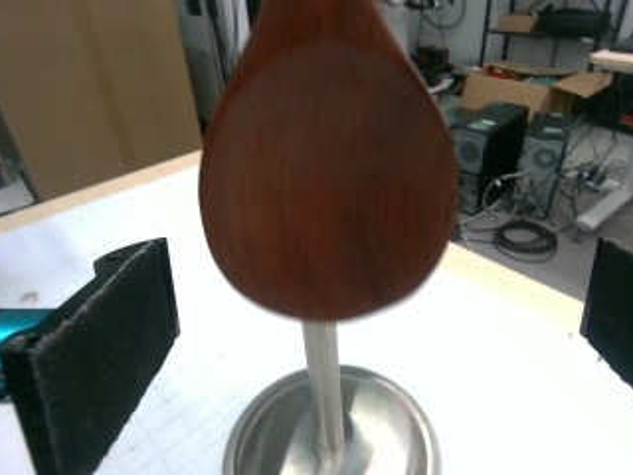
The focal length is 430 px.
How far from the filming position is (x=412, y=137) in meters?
0.114

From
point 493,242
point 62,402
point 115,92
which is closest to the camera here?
point 62,402

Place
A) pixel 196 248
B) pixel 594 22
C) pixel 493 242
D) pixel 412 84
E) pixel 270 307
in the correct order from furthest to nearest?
pixel 594 22 → pixel 493 242 → pixel 196 248 → pixel 270 307 → pixel 412 84

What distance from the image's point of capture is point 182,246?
526 mm

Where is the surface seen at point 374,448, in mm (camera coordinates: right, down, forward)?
(39, 141, 285)

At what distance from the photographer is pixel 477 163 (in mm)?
1647

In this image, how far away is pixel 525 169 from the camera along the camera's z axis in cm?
163.3

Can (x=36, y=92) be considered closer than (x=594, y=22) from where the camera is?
Yes

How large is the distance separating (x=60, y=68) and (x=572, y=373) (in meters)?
1.954

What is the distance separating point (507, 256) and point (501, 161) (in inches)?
16.38

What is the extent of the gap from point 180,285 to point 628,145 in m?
2.643

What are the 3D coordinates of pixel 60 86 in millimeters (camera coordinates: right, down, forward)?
(-998, -592, 1705)

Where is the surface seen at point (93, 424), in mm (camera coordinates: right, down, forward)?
(-34, 29, 66)

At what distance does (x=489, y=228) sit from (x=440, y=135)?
1712mm

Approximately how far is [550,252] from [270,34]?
169.8 cm

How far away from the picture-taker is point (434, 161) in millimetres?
119

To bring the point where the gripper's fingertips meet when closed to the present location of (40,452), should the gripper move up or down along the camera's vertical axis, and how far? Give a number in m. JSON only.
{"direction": "down", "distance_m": 0.022}

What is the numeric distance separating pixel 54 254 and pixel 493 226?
155.8cm

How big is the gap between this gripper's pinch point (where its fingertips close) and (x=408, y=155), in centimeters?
3.2

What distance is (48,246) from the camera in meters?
0.550

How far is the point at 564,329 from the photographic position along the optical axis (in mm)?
367

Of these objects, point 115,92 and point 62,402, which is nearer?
point 62,402

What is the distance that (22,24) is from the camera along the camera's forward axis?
1562 millimetres

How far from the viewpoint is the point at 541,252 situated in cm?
155.2

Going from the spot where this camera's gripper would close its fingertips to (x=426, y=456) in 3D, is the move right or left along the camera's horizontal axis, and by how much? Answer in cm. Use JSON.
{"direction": "right", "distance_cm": 5.9}

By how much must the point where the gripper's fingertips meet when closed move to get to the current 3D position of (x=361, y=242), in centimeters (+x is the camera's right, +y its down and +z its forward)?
(0.1, -0.5, 2.2)

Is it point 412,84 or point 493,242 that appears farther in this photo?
point 493,242
